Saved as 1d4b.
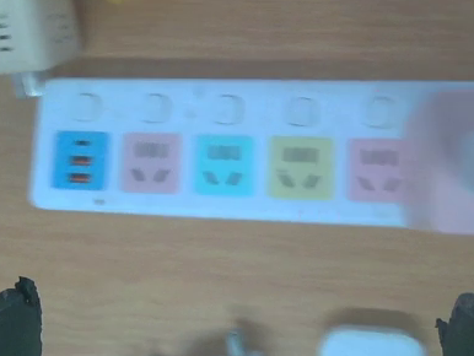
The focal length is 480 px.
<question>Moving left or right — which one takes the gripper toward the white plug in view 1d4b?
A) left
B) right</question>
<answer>A)</answer>
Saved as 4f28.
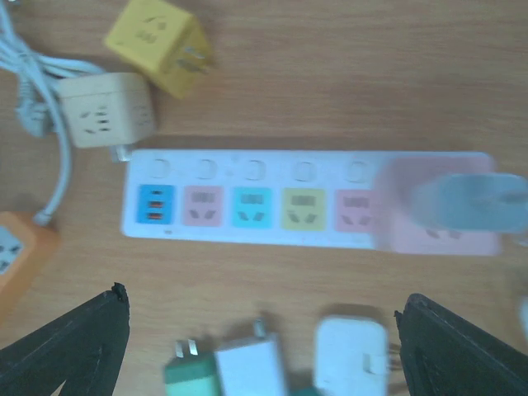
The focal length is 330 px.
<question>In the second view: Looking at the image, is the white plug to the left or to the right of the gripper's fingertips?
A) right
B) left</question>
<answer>B)</answer>
